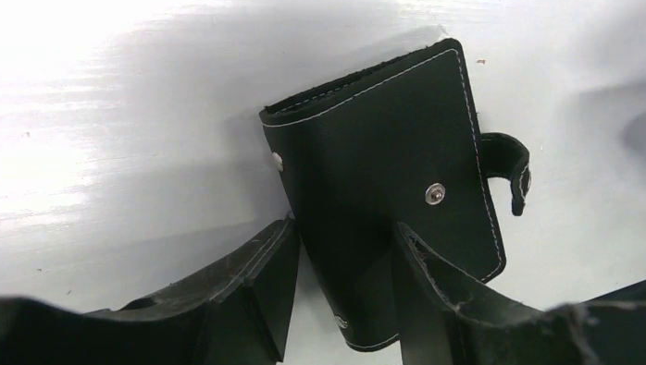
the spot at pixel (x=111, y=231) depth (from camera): 134 mm
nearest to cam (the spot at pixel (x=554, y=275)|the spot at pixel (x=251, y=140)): the spot at pixel (x=251, y=140)
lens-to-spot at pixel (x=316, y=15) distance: 133 mm
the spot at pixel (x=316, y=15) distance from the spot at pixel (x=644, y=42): 168 mm
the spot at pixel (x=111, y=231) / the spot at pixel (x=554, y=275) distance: 215 mm
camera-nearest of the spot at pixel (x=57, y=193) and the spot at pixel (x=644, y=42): the spot at pixel (x=57, y=193)
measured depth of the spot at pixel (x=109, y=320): 42 mm
